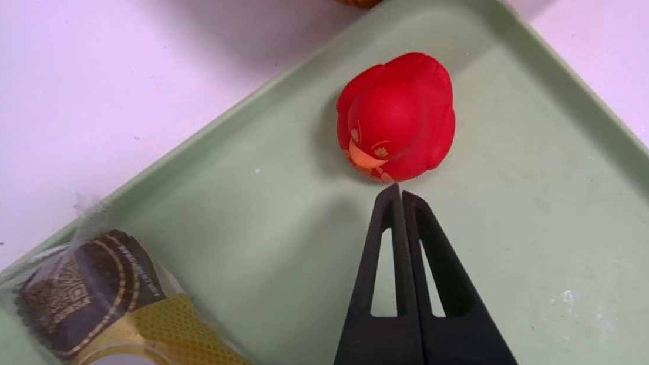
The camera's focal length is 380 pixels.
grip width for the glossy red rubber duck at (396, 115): 4.3 centimetres
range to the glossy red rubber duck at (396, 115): 12.1 centimetres
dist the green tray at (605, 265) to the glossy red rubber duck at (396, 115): 10.6 centimetres
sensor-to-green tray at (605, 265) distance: 15.2 centimetres
